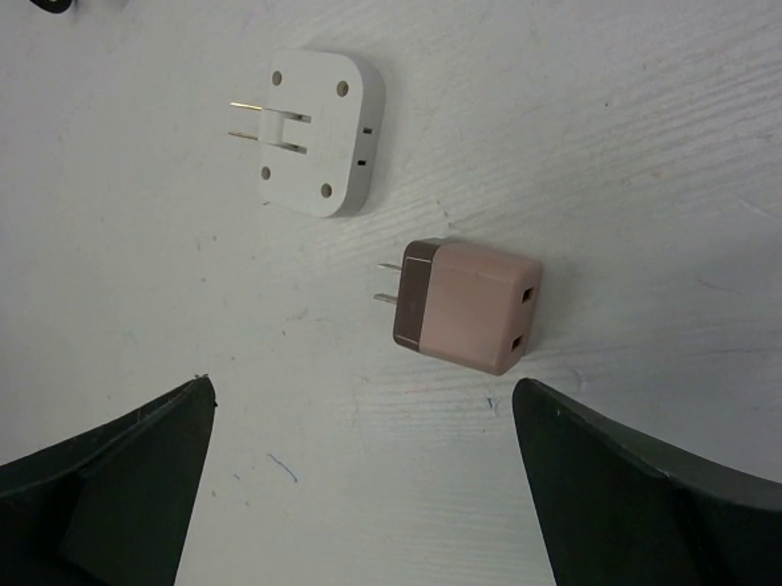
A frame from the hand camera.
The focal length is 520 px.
In 'from the camera, the brown USB plug is on the ___ of the white adapter', which option is correct, left or right? -> Right
Shifting the brown USB plug which way, left or right in the camera view, would widen the horizontal gap between it and the white adapter? -> Right
